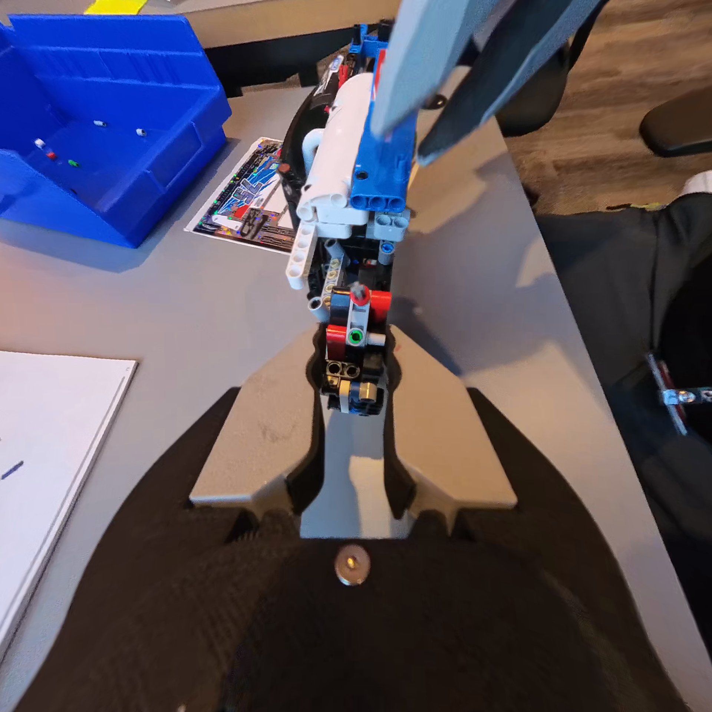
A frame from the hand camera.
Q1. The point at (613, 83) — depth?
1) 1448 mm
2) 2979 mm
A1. 1)

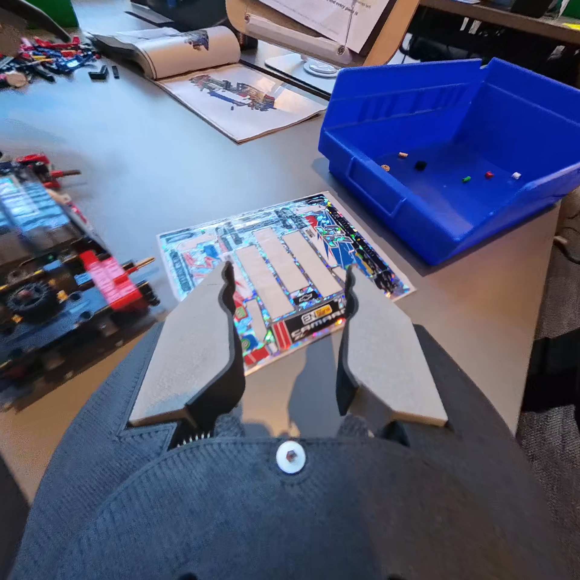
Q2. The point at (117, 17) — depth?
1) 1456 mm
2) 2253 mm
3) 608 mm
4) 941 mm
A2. 3)

